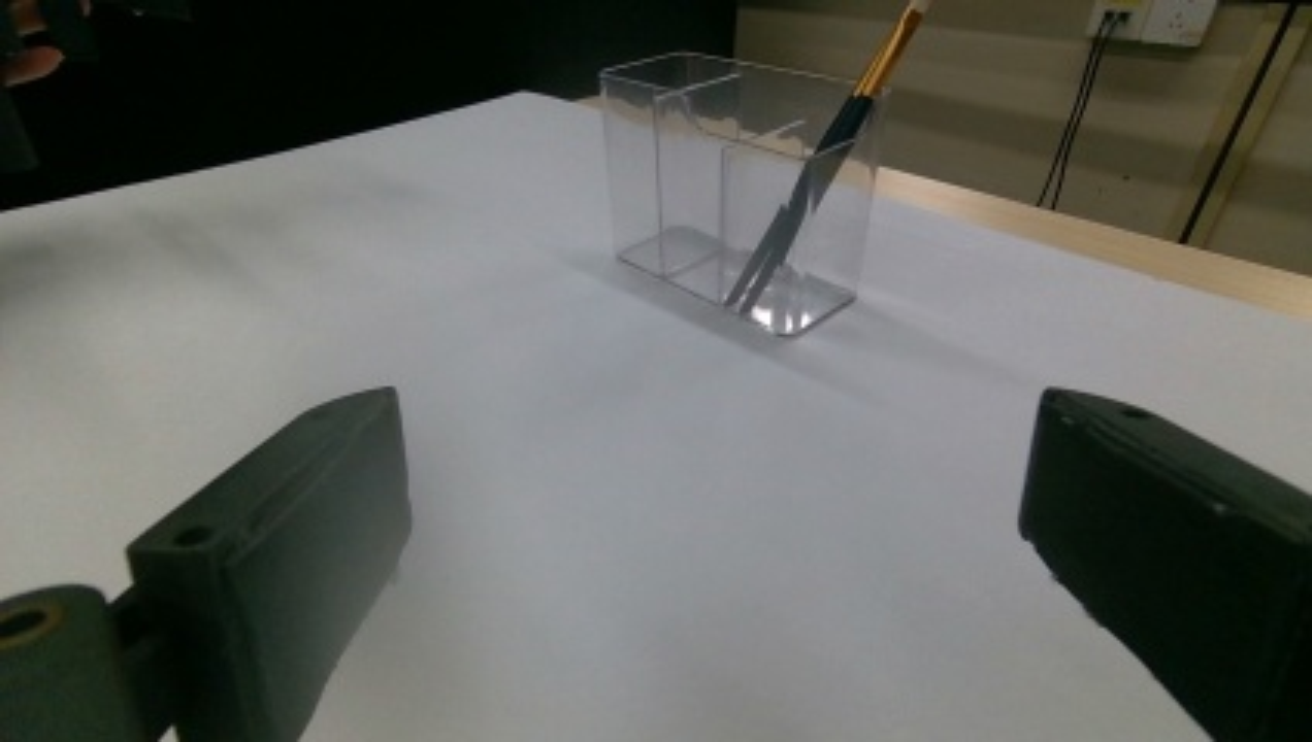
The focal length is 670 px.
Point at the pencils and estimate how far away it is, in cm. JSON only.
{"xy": [821, 165], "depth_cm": 26.3}
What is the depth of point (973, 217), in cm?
45.6
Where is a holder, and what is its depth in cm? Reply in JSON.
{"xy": [697, 171], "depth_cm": 30.0}
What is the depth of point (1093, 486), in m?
0.08
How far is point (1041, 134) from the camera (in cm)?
133.0
